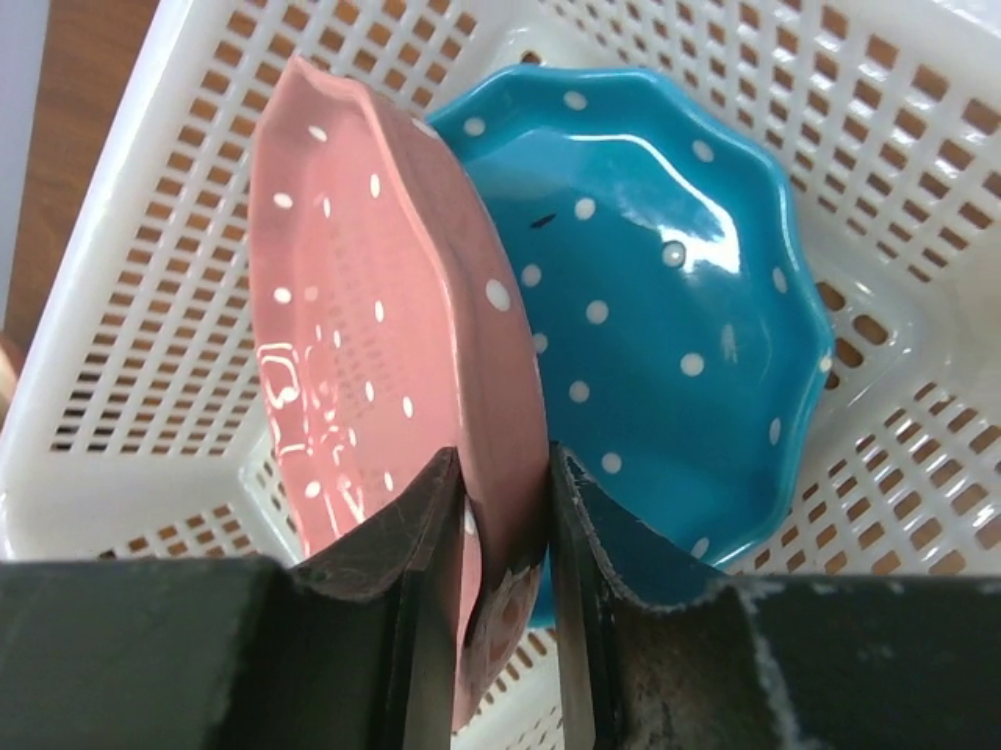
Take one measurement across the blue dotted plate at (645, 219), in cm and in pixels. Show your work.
Actual size ≈ 15.6 cm
Opposite edges: (578, 70), (757, 540)
Apparent size = √((757 - 578)² + (540 - 70)²) = 503 px
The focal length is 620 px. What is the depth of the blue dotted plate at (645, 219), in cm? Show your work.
Depth = focal length × actual size / apparent size = 620 × 15.6 / 503 = 19.2 cm
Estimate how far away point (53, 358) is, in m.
0.24
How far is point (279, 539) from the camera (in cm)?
32.3
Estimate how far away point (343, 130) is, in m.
0.19
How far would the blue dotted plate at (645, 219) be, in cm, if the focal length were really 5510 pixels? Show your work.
Depth = focal length × actual size / apparent size = 5510 × 15.6 / 503 = 170.9 cm
